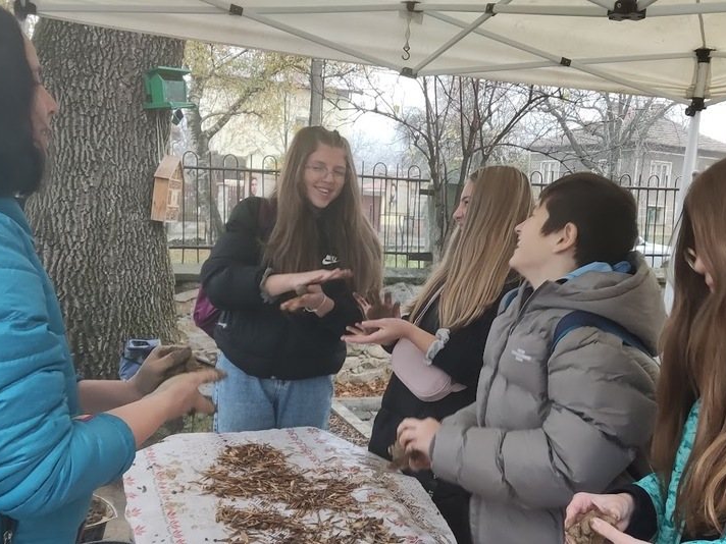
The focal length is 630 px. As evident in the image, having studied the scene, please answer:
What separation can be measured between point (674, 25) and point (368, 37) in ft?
4.40

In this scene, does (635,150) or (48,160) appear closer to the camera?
(48,160)

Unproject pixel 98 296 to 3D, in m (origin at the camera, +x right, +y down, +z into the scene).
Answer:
(-1.64, 0.15, 3.85)

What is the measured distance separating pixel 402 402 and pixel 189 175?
5387 mm

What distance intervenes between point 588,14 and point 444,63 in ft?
3.07

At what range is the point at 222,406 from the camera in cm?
245

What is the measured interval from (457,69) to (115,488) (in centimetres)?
301

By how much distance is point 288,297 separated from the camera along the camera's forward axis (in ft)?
7.87

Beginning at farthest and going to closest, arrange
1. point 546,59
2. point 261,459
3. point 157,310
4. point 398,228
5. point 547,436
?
point 398,228 > point 157,310 > point 546,59 > point 261,459 > point 547,436

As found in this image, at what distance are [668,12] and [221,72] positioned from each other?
11038mm

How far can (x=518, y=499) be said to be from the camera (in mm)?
1445

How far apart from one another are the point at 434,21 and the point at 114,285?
2.50 metres

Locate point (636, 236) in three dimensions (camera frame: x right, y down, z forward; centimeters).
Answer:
(71, -9, 164)

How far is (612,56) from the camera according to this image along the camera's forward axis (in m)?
3.04

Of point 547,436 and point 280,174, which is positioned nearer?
point 547,436

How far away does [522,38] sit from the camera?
293 cm

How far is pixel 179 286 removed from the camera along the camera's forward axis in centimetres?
558

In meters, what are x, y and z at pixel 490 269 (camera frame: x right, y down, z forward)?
(0.40, -0.01, 1.99)

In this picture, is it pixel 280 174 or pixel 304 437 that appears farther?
pixel 280 174

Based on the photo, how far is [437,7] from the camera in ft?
8.14

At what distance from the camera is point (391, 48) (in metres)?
2.92

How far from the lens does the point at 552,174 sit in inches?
387

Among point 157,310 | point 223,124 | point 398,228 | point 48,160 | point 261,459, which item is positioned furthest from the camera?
point 223,124
